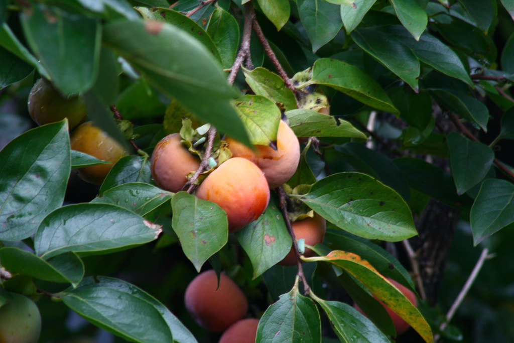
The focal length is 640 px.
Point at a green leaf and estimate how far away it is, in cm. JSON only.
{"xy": [178, 70], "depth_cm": 38.6}
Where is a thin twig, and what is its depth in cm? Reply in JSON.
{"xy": [291, 232], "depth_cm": 59.6}
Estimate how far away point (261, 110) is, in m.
0.56
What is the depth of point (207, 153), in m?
0.55
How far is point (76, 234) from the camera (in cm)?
52.2
